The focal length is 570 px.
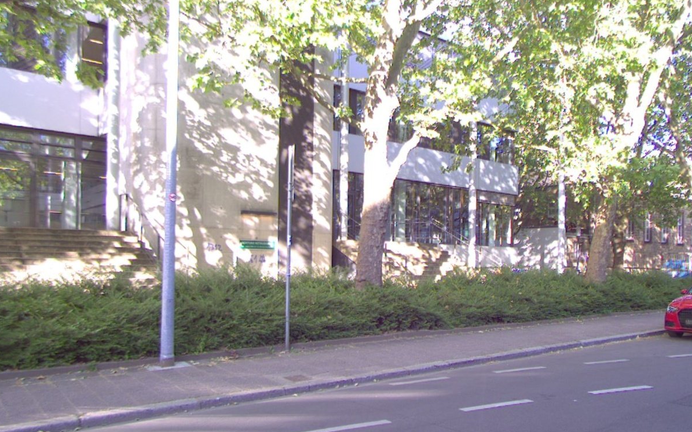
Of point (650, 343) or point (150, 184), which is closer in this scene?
point (650, 343)

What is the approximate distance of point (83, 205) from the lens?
21.8 m

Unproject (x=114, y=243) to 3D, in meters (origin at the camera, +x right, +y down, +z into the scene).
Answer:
(-6.22, 0.72, 15.69)

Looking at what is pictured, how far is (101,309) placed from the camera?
27.4 feet

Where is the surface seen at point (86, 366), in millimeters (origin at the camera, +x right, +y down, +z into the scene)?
(-3363, 1886, 7464)

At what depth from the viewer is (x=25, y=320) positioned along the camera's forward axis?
25.5 ft

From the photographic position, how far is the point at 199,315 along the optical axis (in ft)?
29.9

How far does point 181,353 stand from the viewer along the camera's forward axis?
8270 millimetres

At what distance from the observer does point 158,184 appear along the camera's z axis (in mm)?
16819

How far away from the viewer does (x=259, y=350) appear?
9.02 meters

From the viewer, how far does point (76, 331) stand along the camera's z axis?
7589mm

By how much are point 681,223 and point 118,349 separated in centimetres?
5953

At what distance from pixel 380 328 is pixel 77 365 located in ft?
17.3

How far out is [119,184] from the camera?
17923 mm

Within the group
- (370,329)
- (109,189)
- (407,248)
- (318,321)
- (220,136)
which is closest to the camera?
(318,321)

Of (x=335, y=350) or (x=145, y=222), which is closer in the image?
(x=335, y=350)

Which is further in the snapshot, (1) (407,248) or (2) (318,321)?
(1) (407,248)

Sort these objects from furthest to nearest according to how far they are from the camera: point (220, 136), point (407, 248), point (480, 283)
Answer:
point (407, 248), point (220, 136), point (480, 283)

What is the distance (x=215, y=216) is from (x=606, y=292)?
1159cm

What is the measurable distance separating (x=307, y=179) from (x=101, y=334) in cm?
1214

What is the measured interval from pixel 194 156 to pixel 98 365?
10.2 m

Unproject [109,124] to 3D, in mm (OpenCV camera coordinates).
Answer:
(-6634, -2463, 16688)

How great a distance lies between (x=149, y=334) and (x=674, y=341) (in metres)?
10.2
